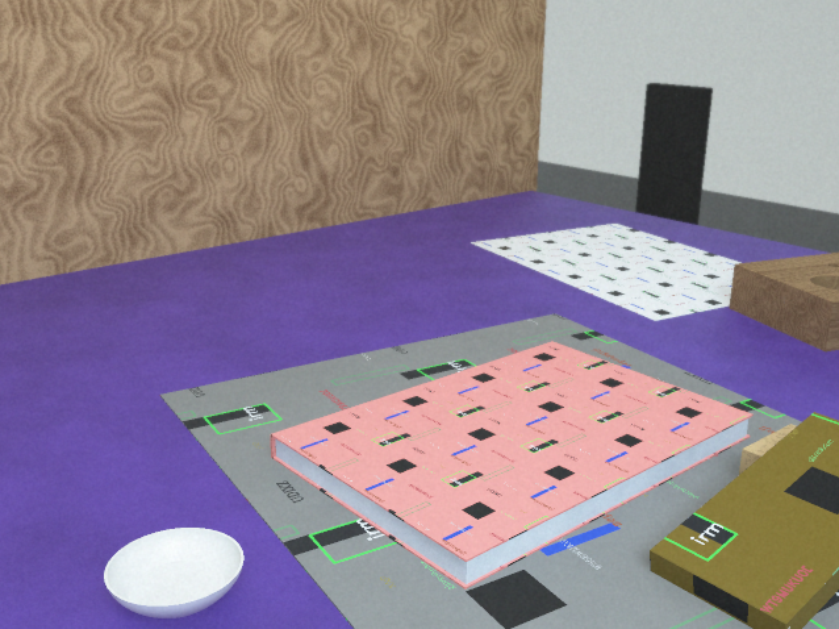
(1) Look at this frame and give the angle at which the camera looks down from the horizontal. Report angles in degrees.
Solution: 19
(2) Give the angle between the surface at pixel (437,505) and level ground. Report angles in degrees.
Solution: 0
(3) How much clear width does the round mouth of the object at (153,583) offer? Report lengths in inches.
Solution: 2
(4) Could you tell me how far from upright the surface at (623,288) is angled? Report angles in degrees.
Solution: 90
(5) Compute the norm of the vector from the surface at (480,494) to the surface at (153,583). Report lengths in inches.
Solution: 6
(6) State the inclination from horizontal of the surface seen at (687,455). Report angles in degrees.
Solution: 87
